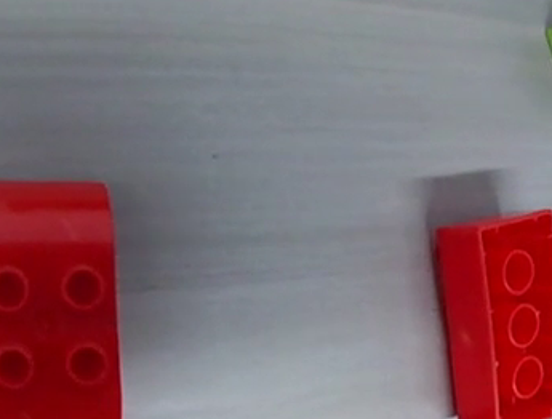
> If I'm looking through this camera, how far away is pixel (164,331)?
approx. 163 millimeters
> I wonder if pixel (53,111) is further away from the camera than pixel (432,135). Write 1 for yes and 0 for no.
0
> What's the range from the camera to pixel (116,27)?
approx. 162 millimeters
> Any idea how far pixel (432,135) is from pixel (320,93)?
approx. 40 millimeters
> Estimate the distance between the camera and pixel (189,399).
approx. 165 millimeters
> What's the camera depth reading for pixel (320,93)?
approx. 185 millimeters
